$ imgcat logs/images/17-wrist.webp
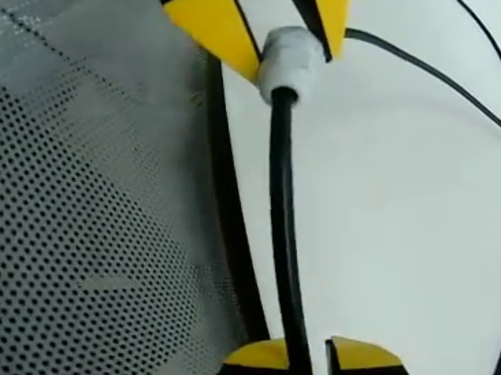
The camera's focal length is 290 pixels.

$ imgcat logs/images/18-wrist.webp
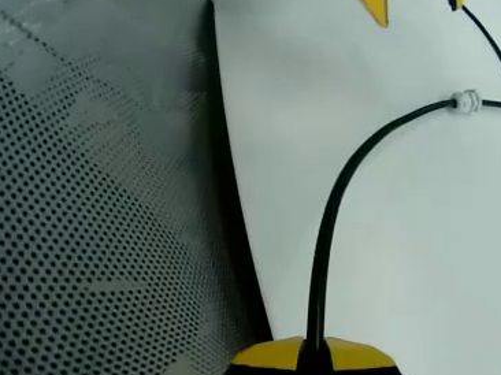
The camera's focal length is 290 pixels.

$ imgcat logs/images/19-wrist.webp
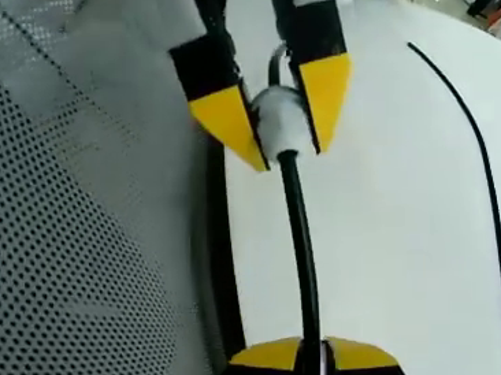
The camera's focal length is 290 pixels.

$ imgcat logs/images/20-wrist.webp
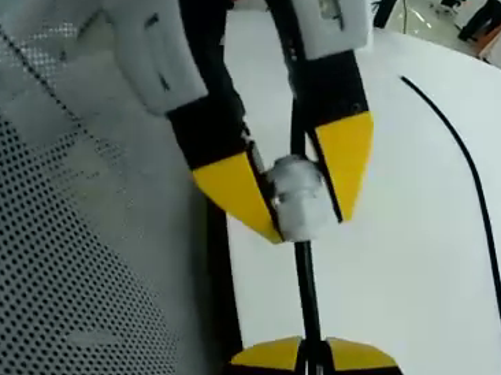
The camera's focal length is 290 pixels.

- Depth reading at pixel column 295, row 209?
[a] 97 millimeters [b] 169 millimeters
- [a] 97 millimeters
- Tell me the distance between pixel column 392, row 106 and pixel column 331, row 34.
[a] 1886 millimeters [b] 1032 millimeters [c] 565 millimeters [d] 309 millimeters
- [d] 309 millimeters
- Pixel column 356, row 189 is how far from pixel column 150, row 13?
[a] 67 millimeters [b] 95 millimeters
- [b] 95 millimeters
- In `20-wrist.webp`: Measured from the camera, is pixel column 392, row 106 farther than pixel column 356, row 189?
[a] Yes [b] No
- [a] Yes
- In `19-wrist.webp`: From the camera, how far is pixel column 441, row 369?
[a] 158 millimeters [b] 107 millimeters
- [a] 158 millimeters
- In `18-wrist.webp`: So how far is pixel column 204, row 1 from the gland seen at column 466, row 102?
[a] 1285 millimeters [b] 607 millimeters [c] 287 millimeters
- [c] 287 millimeters
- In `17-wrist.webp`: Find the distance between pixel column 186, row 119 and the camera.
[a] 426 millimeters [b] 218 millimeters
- [b] 218 millimeters
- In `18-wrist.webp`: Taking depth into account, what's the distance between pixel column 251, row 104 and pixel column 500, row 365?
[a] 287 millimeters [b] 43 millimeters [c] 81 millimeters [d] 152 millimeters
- [a] 287 millimeters
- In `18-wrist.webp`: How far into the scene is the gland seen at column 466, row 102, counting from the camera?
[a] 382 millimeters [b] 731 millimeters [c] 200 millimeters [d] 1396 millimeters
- [c] 200 millimeters
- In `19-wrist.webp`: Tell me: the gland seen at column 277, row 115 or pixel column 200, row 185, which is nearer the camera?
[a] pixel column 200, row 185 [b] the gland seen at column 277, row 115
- [b] the gland seen at column 277, row 115
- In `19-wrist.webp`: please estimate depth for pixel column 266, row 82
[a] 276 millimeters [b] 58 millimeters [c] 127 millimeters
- [a] 276 millimeters
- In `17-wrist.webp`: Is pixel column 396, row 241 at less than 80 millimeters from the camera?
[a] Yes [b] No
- [b] No
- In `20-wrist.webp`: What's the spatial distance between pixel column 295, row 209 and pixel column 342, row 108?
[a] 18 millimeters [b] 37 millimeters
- [b] 37 millimeters
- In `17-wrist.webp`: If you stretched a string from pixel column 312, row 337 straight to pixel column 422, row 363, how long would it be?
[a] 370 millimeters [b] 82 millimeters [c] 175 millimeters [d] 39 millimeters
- [b] 82 millimeters
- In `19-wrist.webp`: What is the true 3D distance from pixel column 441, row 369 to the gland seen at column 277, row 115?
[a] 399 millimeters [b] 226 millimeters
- [b] 226 millimeters
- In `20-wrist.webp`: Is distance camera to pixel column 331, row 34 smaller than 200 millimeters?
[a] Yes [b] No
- [a] Yes
